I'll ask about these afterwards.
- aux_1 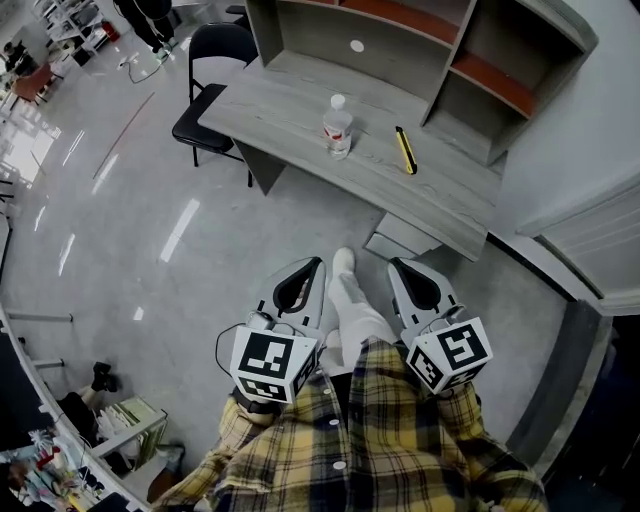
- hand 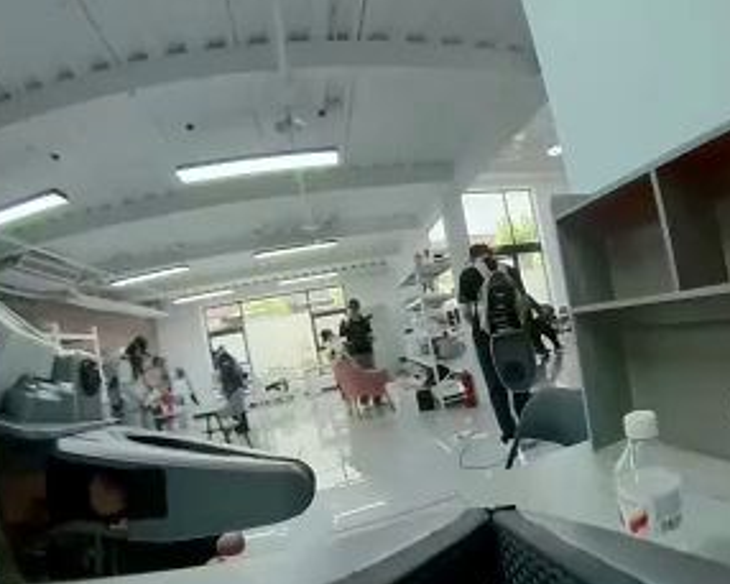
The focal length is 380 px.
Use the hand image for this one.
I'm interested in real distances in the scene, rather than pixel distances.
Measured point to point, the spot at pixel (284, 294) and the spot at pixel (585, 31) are 4411 millimetres apart.
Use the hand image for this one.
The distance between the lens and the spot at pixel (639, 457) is 281 millimetres.
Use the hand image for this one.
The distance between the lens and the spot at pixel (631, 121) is 646 millimetres.
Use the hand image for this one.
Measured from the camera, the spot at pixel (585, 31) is 735 millimetres away.
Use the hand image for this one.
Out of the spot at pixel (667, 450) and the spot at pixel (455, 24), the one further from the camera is the spot at pixel (455, 24).
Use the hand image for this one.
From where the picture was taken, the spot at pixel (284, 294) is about 4843 millimetres away.
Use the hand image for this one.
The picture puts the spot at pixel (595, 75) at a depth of 729 millimetres.
